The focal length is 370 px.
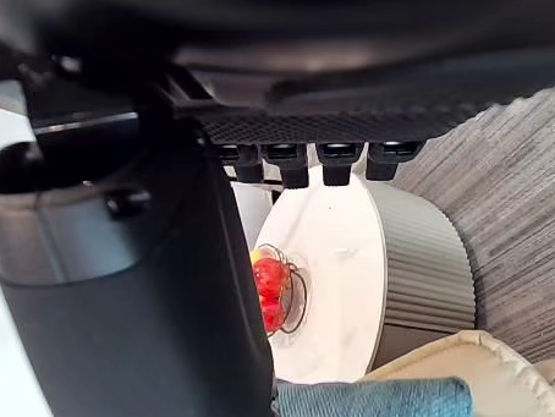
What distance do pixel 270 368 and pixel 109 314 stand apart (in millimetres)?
41

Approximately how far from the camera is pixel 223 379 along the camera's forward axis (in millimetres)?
60

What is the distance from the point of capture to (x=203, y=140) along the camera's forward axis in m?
0.064

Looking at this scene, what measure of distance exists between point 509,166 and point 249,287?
86.5cm

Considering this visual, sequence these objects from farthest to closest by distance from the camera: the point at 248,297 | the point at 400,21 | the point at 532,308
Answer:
the point at 532,308, the point at 248,297, the point at 400,21

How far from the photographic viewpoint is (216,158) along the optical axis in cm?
6.8

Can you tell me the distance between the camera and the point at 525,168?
741 mm

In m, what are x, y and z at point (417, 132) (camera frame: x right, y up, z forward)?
(0.030, 0.016, 0.078)

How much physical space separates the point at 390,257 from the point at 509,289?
0.847ft

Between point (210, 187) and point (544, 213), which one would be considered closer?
point (210, 187)

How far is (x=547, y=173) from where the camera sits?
2.309 ft

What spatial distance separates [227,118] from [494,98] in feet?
0.144

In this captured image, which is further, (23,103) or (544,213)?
(544,213)

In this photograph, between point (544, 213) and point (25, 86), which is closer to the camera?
point (25, 86)

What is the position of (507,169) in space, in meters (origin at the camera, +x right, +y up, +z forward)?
(0.492, 0.083, 0.768)

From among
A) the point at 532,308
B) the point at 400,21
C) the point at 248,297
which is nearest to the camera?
the point at 400,21

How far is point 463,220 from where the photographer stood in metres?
0.837

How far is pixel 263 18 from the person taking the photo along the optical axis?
48 mm

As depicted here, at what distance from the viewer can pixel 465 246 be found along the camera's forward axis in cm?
82.5

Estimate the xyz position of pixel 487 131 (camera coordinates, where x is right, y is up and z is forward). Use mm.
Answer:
(476, 174, 825)

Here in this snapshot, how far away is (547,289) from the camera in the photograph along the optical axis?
0.671 m

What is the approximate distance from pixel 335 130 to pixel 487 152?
34.63 inches
